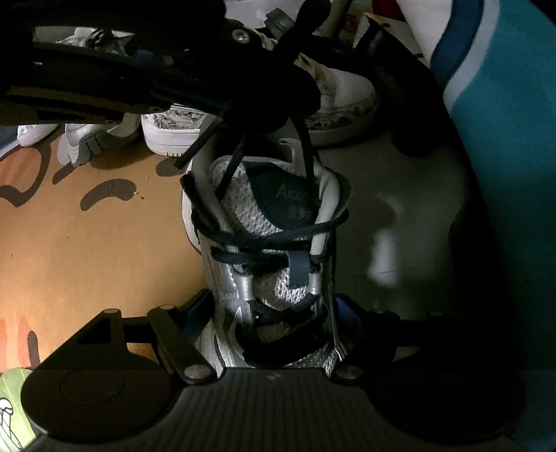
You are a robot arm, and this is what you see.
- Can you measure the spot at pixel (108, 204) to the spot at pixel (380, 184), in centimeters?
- ~31 centimeters
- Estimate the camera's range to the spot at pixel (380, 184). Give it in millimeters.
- ~281 millimeters
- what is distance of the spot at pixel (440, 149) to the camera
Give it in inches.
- ~12 inches
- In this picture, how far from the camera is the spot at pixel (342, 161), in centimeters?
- ~29 centimeters
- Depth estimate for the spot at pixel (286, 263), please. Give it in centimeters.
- ~12 centimeters
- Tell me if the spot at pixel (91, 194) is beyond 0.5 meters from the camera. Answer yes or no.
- No
